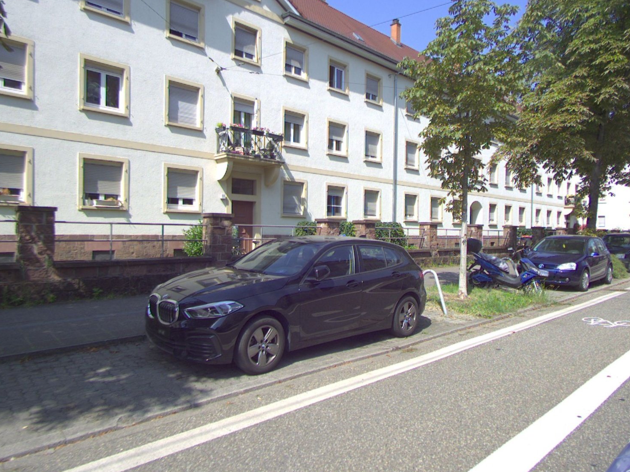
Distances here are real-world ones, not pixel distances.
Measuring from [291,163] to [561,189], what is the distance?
34892 millimetres

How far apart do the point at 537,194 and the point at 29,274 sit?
39.6 metres

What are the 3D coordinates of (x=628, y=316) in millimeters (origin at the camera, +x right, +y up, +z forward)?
(5701, -1414, 7895)

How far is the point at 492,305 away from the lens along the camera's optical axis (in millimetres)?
8401

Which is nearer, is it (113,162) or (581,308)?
(581,308)

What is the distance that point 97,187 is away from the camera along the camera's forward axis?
13505mm

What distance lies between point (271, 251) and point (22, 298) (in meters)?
4.57

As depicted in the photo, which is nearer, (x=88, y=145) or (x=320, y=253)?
(x=320, y=253)

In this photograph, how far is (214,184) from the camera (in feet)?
53.1

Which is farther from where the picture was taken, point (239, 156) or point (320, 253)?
point (239, 156)

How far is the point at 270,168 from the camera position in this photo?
17.5 meters

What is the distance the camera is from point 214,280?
488 cm

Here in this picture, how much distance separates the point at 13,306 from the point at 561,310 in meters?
9.96

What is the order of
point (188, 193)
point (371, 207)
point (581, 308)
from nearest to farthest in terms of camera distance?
point (581, 308) → point (188, 193) → point (371, 207)

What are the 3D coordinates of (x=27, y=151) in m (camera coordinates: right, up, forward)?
(-8.33, 2.34, 12.00)

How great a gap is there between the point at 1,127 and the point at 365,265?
11234mm

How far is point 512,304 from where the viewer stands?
8.80 m

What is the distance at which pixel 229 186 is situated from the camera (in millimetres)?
19173

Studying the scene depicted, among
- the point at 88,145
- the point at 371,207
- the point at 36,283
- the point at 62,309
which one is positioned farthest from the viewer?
the point at 371,207

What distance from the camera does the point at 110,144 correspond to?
44.5ft

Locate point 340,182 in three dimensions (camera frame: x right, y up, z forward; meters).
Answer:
(1.22, 2.51, 20.82)

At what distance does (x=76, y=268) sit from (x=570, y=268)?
11.9m

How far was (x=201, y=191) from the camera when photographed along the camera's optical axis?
15814 millimetres
